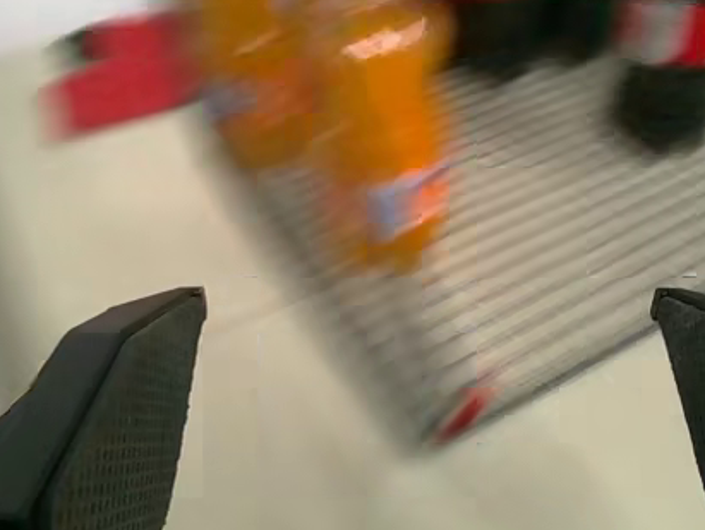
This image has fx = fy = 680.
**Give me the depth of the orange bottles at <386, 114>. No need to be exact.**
Approx. 11 inches

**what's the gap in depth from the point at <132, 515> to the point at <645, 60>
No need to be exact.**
Approx. 11 inches

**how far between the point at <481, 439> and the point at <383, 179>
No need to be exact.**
Approx. 5 inches

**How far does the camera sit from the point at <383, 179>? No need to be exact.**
Approx. 12 inches

